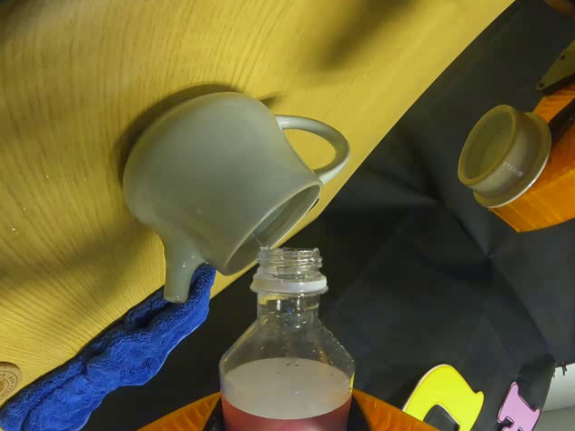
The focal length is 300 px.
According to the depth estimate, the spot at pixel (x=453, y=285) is 0.658 m from the camera.
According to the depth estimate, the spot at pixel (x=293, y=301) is 0.101 m from the camera.
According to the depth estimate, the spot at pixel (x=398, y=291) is 0.592 m from the camera.
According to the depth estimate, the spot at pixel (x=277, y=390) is 0.083 m from the camera.
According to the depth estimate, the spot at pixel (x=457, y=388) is 0.457 m from the camera.
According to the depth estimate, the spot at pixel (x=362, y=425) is 0.084 m from the camera.
